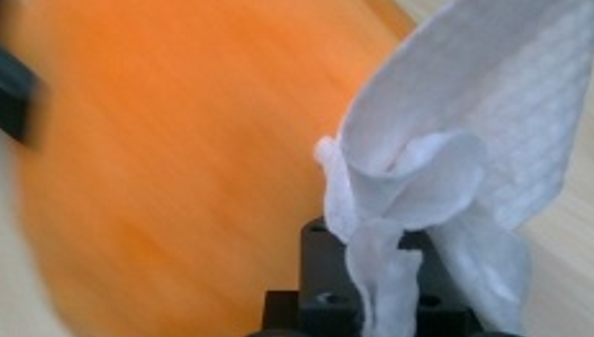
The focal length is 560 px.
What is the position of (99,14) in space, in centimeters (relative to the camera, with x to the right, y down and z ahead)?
(-4.6, -3.6, 13.5)

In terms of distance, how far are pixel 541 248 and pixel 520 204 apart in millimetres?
96

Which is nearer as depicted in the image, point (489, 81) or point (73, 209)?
point (489, 81)

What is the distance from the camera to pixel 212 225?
0.10 m

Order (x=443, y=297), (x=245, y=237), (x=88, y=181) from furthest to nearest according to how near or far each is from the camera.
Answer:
(x=88, y=181)
(x=245, y=237)
(x=443, y=297)

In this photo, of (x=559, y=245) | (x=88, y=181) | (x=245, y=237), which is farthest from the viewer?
(x=559, y=245)

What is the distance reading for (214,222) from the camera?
0.10 meters

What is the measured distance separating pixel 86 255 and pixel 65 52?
0.05 metres

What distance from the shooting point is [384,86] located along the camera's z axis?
0.291 ft

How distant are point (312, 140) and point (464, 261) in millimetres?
35

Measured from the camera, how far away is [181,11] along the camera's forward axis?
0.13 m

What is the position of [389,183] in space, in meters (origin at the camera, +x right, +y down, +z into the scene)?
(0.015, 0.003, 0.089)

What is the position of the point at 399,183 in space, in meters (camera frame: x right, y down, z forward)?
(0.017, 0.003, 0.090)

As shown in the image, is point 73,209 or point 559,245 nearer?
point 73,209

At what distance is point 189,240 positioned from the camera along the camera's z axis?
102 millimetres

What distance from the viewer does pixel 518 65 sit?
0.09 m

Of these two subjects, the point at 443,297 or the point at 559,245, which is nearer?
the point at 443,297

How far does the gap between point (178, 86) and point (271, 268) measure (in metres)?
0.05

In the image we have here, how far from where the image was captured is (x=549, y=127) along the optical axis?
95mm

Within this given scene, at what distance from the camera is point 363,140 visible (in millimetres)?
90

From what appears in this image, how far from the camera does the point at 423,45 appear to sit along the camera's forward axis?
0.09m

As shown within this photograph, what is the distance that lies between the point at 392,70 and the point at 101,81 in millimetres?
72

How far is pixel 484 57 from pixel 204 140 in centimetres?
5.8
